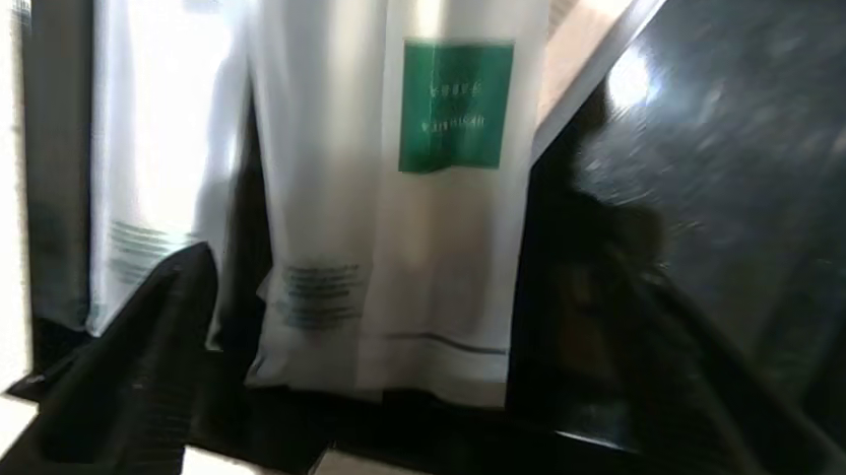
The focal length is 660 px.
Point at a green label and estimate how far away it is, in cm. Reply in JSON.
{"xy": [455, 73], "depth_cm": 15.4}
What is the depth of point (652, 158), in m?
0.162
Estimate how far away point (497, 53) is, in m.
0.152
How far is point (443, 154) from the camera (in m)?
0.162
